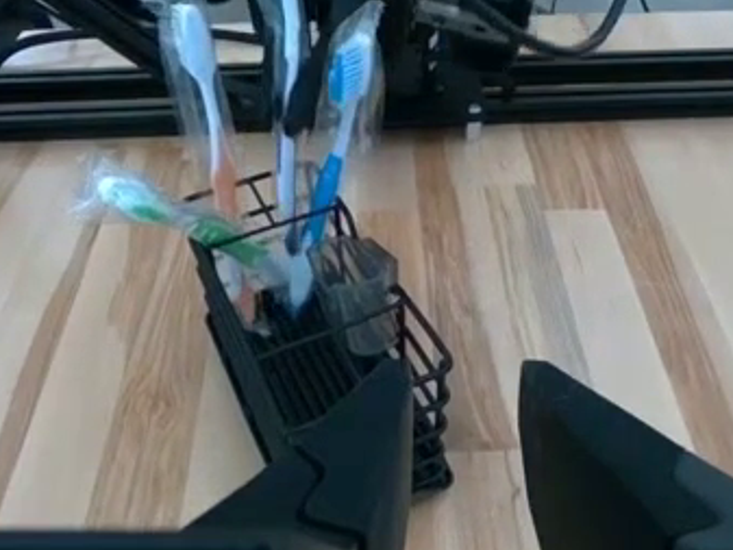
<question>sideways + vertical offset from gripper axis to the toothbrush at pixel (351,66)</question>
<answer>31 millimetres left, 30 millimetres up</answer>
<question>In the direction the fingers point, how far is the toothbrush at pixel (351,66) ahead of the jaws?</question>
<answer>roughly 220 millimetres</answer>
